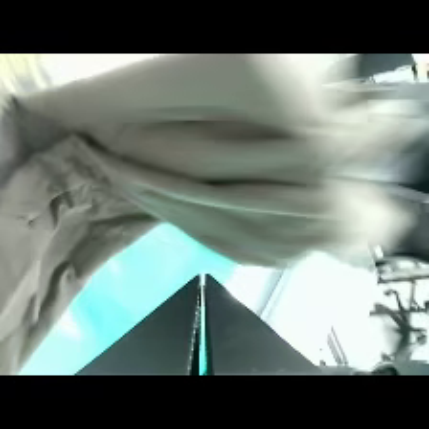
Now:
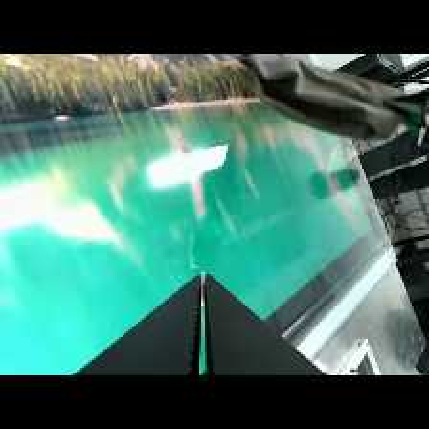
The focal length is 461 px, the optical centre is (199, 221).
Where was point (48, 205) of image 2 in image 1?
out of view
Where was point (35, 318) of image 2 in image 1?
out of view
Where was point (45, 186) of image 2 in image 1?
out of view
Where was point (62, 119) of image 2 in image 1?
out of view
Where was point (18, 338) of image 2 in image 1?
out of view
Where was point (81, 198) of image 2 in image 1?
out of view
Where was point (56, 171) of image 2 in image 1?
out of view
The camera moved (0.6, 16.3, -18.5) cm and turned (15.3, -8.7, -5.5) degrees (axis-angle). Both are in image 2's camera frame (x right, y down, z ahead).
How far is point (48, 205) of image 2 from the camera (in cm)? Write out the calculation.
Same point in image 1: out of view, so can't triangulate
Depth: about 53.4 cm
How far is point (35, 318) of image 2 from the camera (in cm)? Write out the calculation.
Same point in image 1: out of view, so can't triangulate
Depth: about 48.1 cm
